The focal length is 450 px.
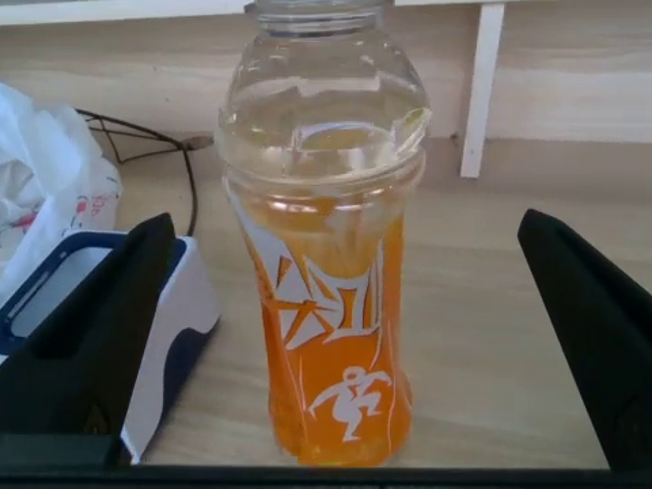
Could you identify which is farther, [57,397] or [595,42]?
[595,42]

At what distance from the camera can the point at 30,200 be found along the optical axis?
1.542ft

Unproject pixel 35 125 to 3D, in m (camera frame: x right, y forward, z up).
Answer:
(-0.263, 0.397, 0.108)

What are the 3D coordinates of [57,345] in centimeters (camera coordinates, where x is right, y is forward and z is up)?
(-4.9, 8.0, -1.9)

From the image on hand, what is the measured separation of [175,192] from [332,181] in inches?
15.66

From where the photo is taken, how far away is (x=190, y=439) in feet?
0.79

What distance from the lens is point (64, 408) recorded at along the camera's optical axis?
6.8cm

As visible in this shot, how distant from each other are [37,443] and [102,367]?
2.0 cm

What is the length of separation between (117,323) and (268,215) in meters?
0.05

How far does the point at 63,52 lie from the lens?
589 millimetres

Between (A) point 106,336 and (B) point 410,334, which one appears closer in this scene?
(A) point 106,336

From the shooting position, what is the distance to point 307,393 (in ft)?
0.57

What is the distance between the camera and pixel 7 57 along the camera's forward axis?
24.00 inches

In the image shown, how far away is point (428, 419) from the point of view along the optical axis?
0.24 meters

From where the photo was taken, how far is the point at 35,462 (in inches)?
2.28

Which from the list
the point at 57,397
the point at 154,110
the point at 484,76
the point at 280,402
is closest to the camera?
the point at 57,397

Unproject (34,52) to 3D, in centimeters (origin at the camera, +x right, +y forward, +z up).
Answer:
(-39.9, 59.7, 26.3)

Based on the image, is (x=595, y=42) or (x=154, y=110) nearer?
(x=595, y=42)

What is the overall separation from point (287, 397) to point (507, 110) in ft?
1.42

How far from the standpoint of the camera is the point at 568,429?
0.759 ft

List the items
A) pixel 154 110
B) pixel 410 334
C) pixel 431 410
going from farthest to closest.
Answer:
pixel 154 110 → pixel 410 334 → pixel 431 410

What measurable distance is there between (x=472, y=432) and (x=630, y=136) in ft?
1.29

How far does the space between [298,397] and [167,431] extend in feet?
0.36
